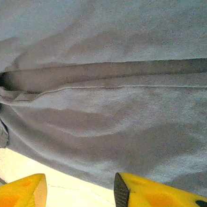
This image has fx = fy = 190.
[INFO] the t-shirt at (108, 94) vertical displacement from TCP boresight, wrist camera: up 2.1 centimeters
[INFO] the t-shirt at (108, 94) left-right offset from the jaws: right 2.3 centimeters
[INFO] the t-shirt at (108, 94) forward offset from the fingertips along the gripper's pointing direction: 7.2 centimeters
